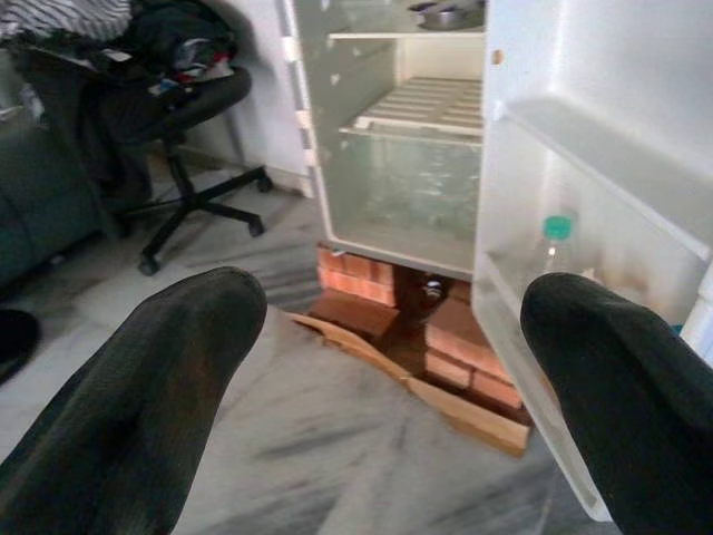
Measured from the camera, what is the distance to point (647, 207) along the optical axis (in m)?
0.350

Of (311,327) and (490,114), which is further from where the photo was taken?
(311,327)

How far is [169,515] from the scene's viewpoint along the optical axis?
0.219 ft

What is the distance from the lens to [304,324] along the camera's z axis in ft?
3.345

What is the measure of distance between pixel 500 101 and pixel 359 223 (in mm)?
479

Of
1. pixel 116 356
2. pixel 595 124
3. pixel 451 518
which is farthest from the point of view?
pixel 451 518

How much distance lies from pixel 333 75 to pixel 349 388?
0.609 m

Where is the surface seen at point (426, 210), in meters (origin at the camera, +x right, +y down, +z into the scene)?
(0.134, -0.115, 0.910)

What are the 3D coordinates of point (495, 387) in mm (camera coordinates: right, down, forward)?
(237, 210, 788)

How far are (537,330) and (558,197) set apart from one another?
21.06 inches

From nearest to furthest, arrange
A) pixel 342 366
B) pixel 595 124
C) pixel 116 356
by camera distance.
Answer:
pixel 116 356, pixel 595 124, pixel 342 366

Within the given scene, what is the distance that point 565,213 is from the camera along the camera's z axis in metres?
0.569

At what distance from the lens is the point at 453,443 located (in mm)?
826

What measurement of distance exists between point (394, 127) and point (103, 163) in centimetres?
67.5

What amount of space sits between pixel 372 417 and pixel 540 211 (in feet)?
1.670

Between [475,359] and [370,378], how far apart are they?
0.250 meters

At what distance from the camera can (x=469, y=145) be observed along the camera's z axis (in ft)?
2.424

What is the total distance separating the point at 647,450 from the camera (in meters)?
0.064

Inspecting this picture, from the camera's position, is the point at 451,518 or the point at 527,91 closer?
the point at 527,91

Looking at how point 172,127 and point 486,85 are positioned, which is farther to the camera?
point 172,127

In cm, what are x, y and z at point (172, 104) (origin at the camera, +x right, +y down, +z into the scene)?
(-44.7, -38.9, 107.4)

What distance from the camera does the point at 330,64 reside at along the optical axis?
2.632 ft

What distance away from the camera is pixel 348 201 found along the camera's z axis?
94.4cm
